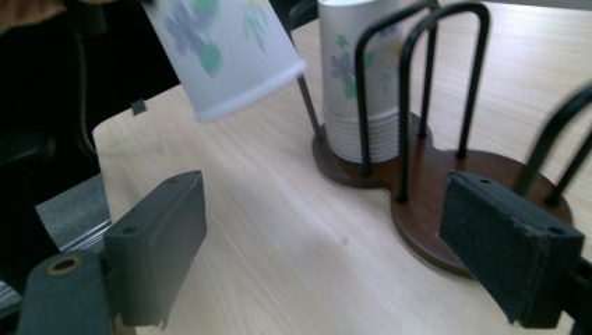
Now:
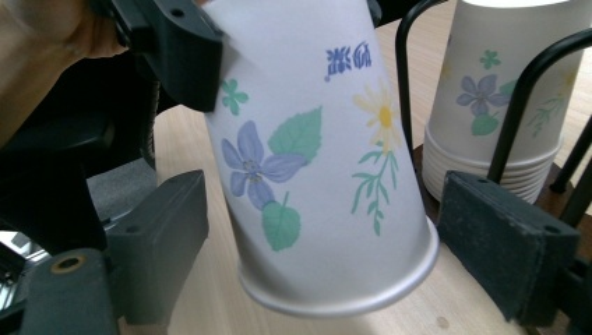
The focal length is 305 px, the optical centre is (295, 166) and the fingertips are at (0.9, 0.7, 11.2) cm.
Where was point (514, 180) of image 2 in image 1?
[381, 129]
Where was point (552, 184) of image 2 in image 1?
[418, 133]
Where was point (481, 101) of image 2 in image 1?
[344, 72]
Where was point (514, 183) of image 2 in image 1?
[382, 132]
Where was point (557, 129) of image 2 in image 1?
[401, 87]
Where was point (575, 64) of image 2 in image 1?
[396, 41]
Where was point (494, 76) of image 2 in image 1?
[348, 53]
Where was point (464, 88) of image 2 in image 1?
[333, 64]
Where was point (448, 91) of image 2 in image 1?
[325, 68]
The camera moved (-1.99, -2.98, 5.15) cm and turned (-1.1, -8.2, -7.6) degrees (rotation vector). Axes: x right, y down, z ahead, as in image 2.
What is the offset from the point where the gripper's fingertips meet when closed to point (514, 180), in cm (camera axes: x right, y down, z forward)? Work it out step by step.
In image 1: (381, 129)
Lens distortion: small
Without the rotation = (381, 129) rotated by (1.1, 8.2, 7.6) degrees = (435, 136)
Disparity in x = 435 − 514 = -79 px
Pixels from centre = 435 − 295 = 140 px
Depth = (focal length × move right − pixels from centre × move ahead) ÷ disparity = (305 × (-1.99) − 140 × 5.15) ÷ (-79) = (-606.95 − 721) ÷ (-79) = -1327.95 ÷ (-79) = 16.8 cm
Right of the camera = (x − centre x) × depth ÷ focal length = (514 − 295) × 16.8 ÷ 305 = 12.1 cm
Down from the camera = (y − centre y) × depth ÷ focal length = (180 − 166) × 16.8 ÷ 305 = 0.8 cm
Offset = (right, down, depth) − fingertips = (12.1, 0.8, 16.8) − (0.9, 0.7, 11.2) = (11.2, 0.1, 5.6) cm
Is that point where the fingertips would close? no
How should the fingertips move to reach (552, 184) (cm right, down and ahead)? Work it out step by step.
In image 1: (418, 133)
Lens distortion: small
Without the rotation = (418, 133) rotated by (1.1, 8.2, 7.6) degrees = (476, 145)
Disparity in x = 476 − 552 = -76 px
Pixels from centre = 476 − 295 = 181 px
Depth = (focal length × move right − pixels from centre × move ahead) ÷ disparity = (305 × (-1.99) − 181 × 5.15) ÷ (-76) = (-606.95 − 932.15) ÷ (-76) = -1539.1 ÷ (-76) = 20.3 cm
Right of the camera ≈ 17.3 cm
Down from the camera ≈ 1.2 cm
Offset = (right, down, depth) − fingertips = (17.3, 1.2, 20.3) − (0.9, 0.7, 11.2) = (16.4, 0.5, 9.1) cm
Is that point where the fingertips would close? no
